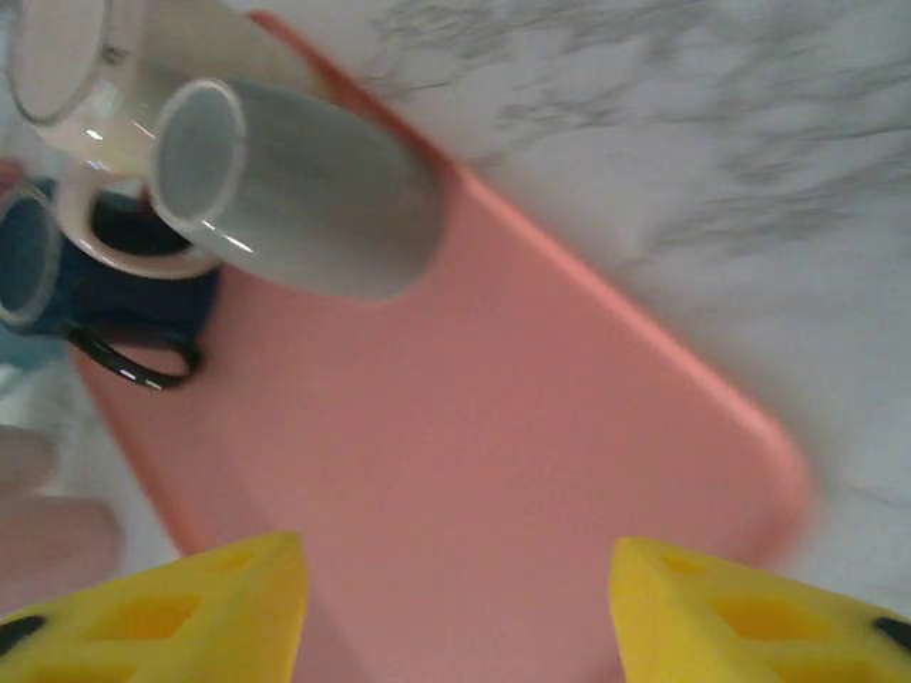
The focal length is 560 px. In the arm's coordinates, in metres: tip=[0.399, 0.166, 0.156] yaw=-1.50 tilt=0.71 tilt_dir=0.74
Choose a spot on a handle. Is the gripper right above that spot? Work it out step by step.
Handle: pixel (83, 181)
Spot straight below the gripper: (631, 475)
Offset right in the picture ≈ -0.202 m
Offset up in the picture ≈ 0.120 m
Picture right, in the arm's axes = (cos(yaw), sin(yaw)) = (cos(-1.50), sin(-1.50)) = (0.071, -0.997)
Picture up, in the arm's axes = (-sin(yaw), cos(yaw)) = (0.997, 0.071)
Move = offset right · picture right + offset up · picture up = -0.202 · (0.071, -0.997) + 0.120 · (0.997, 0.071) = (0.105, 0.210) m
New position = tip + move = (0.399, 0.166) + (0.105, 0.210) = (0.504, 0.376) m
Distance to move = √(0.105² + 0.210²) = 0.235 m
Lined up (within 0.02 m)? 0.235 ≥ 0.02, so no
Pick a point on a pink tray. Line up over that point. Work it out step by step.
Pink tray: pixel (460, 440)
Spot straight below the gripper: (631, 475)
Offset right in the picture ≈ -0.074 m
Offset up in the picture ≈ 0.011 m
Picture right, in the arm's axes = (cos(yaw), sin(yaw)) = (cos(-1.50), sin(-1.50)) = (0.071, -0.997)
Picture up, in the arm's axes = (-sin(yaw), cos(yaw)) = (0.997, 0.071)
Move = offset right · picture right + offset up · picture up = -0.074 · (0.071, -0.997) + 0.011 · (0.997, 0.071) = (0.006, 0.075) m
New position = tip + move = (0.399, 0.166) + (0.006, 0.075) = (0.405, 0.241) m
Distance to move = √(0.006² + 0.075²) = 0.075 m
Already lined up (within 0.02 m)? 0.075 ≥ 0.02, so no
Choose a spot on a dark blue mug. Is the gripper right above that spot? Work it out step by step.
Dark blue mug: pixel (59, 292)
Spot straight below the gripper: (631, 475)
Offset right in the picture ≈ -0.247 m
Offset up in the picture ≈ 0.080 m
Picture right, in the arm's axes = (cos(yaw), sin(yaw)) = (cos(-1.50), sin(-1.50)) = (0.071, -0.997)
Picture up, in the arm's axes = (-sin(yaw), cos(yaw)) = (0.997, 0.071)
Move = offset right · picture right + offset up · picture up = -0.247 · (0.071, -0.997) + 0.080 · (0.997, 0.071) = (0.062, 0.252) m
New position = tip + move = (0.399, 0.166) + (0.062, 0.252) = (0.461, 0.418) m
Distance to move = √(0.062² + 0.252²) = 0.260 m
Lined up (within 0.02 m)? 0.260 ≥ 0.02, so no
